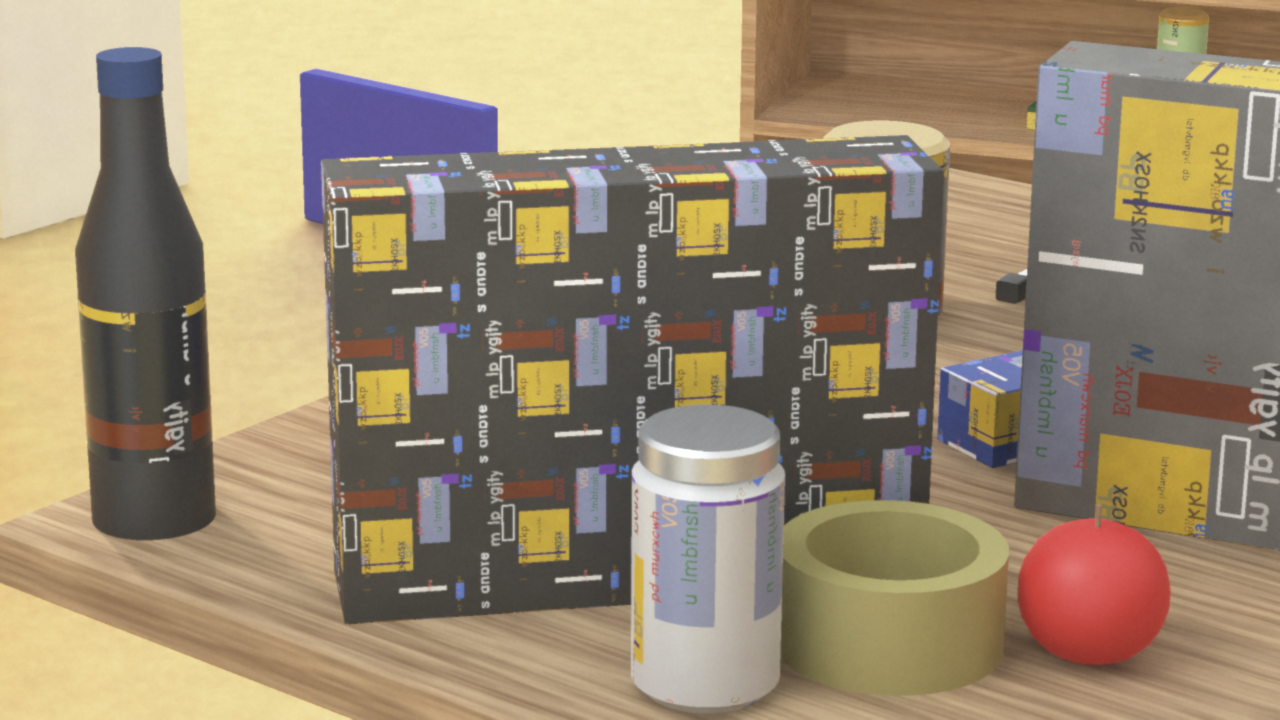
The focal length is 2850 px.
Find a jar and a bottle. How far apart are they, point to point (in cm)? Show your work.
Jar: pixel (707, 558), depth ~ 116.7 cm
Bottle: pixel (143, 320), depth ~ 132.8 cm
Gap in the image plane ~ 27.8 cm
Depth gap = 132.8 - 116.7 = 16.1 cm
Total distance = sqrt(gap in the image plane**2 + depth gap**2) = sqrt(27.8**2 + 16.1**2) = 32.1 cm
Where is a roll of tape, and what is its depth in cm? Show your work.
Location: (893, 616)
Edges: (782, 595), (1005, 600)
Apparent span = sqrt((1005 - 782)**2 + (600 - 595)**2) = 223 px
Real span ~ 9.6 cm
Depth = focal length * real span / apparent span = 2850 * 9.6 / 223 = 122.7 cm
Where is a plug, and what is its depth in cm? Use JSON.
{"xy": [1012, 287], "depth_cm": 170.6}
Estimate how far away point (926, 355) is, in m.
1.284
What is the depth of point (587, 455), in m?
1.271
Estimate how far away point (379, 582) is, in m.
1.273
